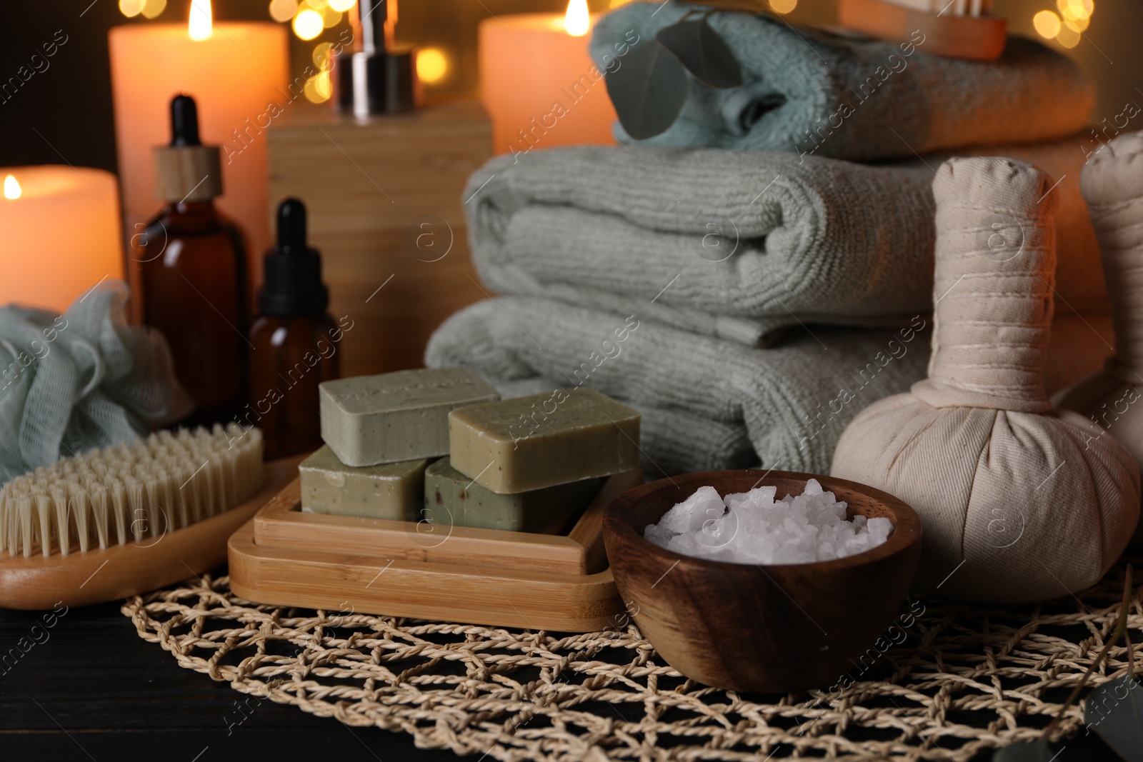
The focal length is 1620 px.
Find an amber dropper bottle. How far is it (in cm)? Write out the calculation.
Location: (194, 273)
Opposite edges: (174, 99), (213, 422)
Size in the image = √((213 − 174)² + (422 − 99)²) = 325 px
Real size ≈ 13.9 cm
Depth = focal length × real size / size in the image = 1620 × 13.9 / 325 = 69.3 cm
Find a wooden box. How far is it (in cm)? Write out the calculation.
Location: (384, 219)
Opposite edges: (373, 116), (405, 366)
Size in the image = √((405 − 373)² + (366 − 116)²) = 252 px
Real size ≈ 10.9 cm
Depth = focal length × real size / size in the image = 1620 × 10.9 / 252 = 70.1 cm
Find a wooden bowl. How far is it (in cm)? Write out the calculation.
Location: (754, 596)
Opposite edges: (615, 578), (903, 599)
Size in the image = √((903 − 615)² + (599 − 578)²) = 289 px
Real size ≈ 8.2 cm
Depth = focal length × real size / size in the image = 1620 × 8.2 / 289 = 46.0 cm
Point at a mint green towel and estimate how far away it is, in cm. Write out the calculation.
Location: (689, 378)
Opposite edges: (428, 344), (919, 378)
Size in the image = √((919 − 428)² + (378 − 344)²) = 492 px
Real size ≈ 18.3 cm
Depth = focal length × real size / size in the image = 1620 × 18.3 / 492 = 60.3 cm
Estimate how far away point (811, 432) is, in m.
0.569
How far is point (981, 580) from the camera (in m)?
0.508
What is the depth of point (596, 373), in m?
0.626
